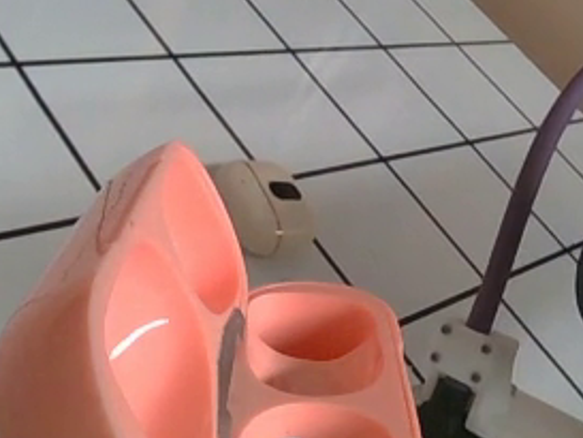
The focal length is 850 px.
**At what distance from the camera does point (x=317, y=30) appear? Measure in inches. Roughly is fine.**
About 23 in.

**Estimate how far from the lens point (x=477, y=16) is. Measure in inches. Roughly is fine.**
About 30 in.

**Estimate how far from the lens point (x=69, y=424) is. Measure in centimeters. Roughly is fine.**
About 6 cm.

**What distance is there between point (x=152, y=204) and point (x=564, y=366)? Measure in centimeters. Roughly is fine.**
About 43 cm.

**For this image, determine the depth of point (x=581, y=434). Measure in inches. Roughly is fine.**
About 10 in.

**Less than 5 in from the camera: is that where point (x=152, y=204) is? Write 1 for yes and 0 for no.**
1

